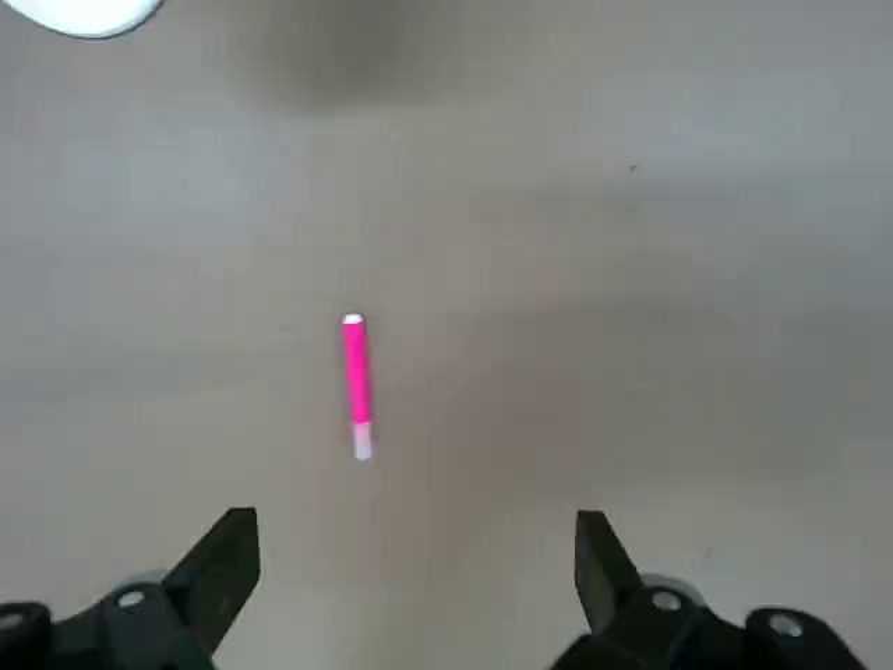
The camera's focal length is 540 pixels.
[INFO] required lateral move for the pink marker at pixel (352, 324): left
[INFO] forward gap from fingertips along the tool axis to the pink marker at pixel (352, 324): 30.5 cm
